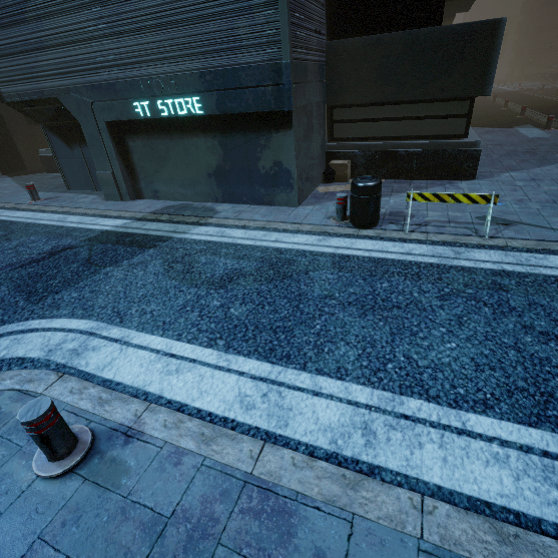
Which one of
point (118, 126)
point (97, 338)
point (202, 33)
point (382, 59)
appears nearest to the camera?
point (97, 338)

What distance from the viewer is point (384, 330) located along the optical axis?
3888mm

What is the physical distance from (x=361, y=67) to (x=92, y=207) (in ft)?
27.2

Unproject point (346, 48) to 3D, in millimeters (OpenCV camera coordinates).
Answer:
(1719, -5905, 7986)

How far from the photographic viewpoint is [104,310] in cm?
478

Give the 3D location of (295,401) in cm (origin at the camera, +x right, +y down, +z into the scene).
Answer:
(16, 118, 315)

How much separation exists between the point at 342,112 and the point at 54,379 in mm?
9287

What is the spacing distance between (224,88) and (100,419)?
6.52 meters

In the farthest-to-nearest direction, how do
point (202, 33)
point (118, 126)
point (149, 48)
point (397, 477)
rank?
1. point (118, 126)
2. point (149, 48)
3. point (202, 33)
4. point (397, 477)

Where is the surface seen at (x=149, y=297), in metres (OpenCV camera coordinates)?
(-1.99, 0.27, 4.98)

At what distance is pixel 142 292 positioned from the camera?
5120 millimetres

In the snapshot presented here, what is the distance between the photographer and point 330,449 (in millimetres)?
2751

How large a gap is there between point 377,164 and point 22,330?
8801 millimetres

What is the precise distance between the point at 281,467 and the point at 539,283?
428cm

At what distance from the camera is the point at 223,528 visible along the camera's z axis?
2.32 m

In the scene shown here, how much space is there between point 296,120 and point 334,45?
2.95m

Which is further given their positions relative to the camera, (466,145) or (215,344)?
(466,145)

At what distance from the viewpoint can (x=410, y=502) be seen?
2323mm

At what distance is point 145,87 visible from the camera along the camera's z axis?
7.34 m

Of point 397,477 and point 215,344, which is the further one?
point 215,344

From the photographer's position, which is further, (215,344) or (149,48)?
(149,48)

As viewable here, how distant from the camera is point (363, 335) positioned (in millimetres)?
3846

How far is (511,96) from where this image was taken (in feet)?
97.3
